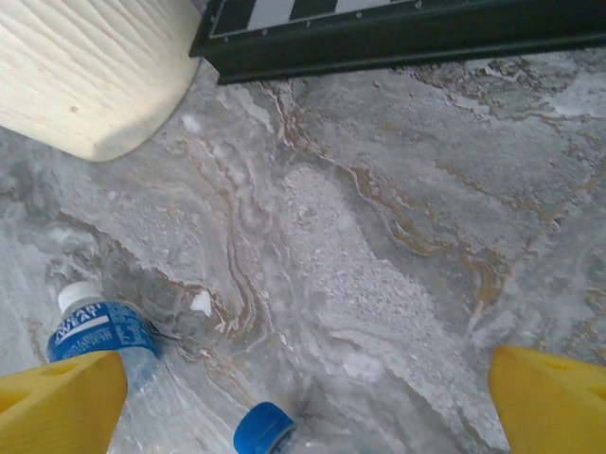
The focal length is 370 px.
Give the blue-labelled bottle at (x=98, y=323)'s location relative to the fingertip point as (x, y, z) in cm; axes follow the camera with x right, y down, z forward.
(-14.5, 3.2, 16.2)
